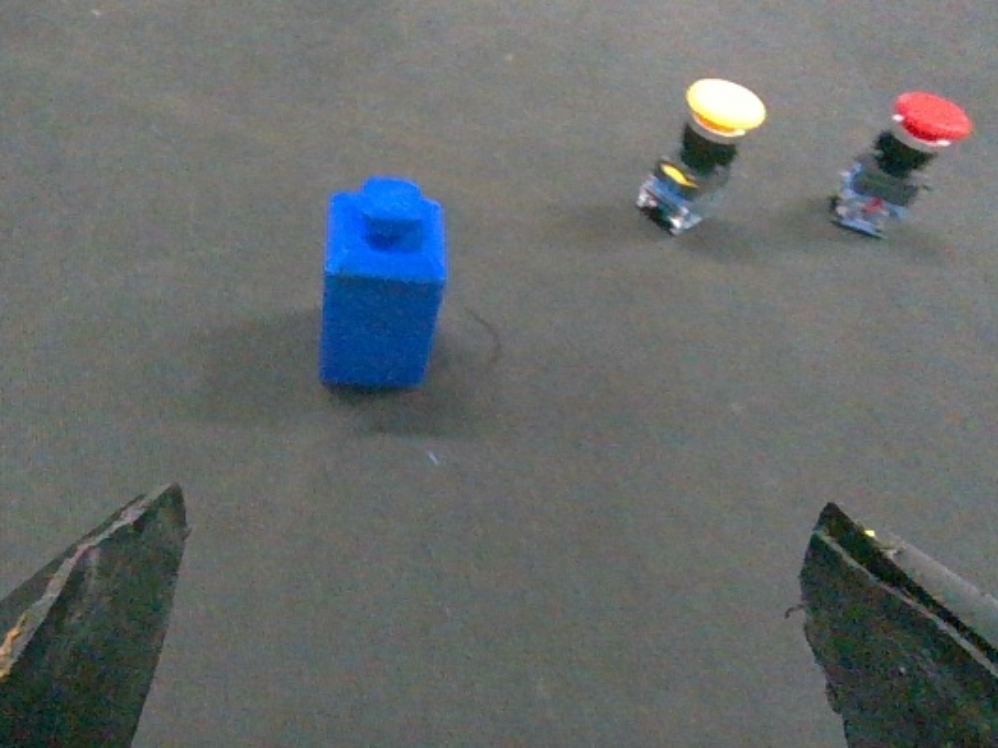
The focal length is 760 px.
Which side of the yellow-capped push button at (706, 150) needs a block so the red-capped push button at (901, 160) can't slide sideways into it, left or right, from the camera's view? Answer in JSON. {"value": "right"}
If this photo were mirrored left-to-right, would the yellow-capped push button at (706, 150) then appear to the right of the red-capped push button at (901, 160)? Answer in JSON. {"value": "yes"}
